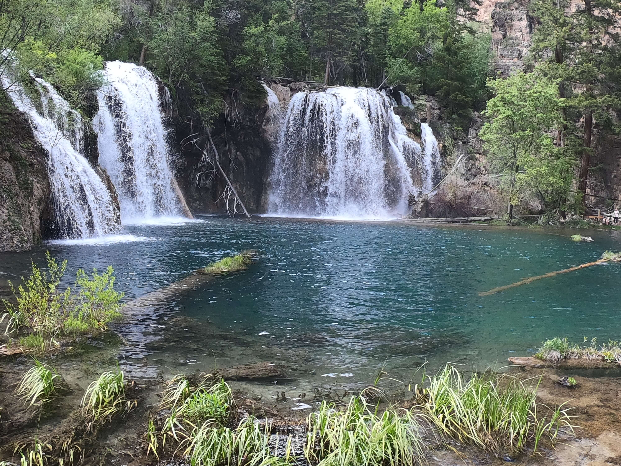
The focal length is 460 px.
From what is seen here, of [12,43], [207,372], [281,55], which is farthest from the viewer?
[281,55]

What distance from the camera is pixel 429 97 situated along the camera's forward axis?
1574 inches

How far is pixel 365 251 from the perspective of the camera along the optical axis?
17547 mm

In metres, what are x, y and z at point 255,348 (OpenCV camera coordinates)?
(-0.91, 1.92, 7.63)

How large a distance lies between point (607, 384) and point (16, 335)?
28.6 feet

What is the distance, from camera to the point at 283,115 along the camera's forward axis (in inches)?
1366

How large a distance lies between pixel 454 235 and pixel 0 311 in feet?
66.1

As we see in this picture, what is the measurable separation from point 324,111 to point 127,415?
31009 mm

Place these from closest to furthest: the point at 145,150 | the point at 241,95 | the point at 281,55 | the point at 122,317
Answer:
1. the point at 122,317
2. the point at 145,150
3. the point at 241,95
4. the point at 281,55

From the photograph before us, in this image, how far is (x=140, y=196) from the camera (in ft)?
87.9

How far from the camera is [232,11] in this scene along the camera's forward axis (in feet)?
109

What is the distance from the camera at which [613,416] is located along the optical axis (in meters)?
5.21

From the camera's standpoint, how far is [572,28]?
3200cm

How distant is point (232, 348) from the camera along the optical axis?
7.52 meters

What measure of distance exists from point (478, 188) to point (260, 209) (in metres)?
16.2

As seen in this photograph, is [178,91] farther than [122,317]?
Yes

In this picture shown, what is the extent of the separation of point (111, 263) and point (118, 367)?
8284mm

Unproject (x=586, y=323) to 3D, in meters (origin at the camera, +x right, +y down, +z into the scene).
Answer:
(5.73, 1.88, 9.51)

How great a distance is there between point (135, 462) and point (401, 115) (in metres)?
35.6

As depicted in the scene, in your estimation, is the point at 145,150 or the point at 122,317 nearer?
the point at 122,317

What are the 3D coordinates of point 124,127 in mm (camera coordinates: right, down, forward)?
(-10719, -6050, 26375)

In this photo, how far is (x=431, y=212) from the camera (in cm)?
3272

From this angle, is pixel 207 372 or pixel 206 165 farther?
pixel 206 165
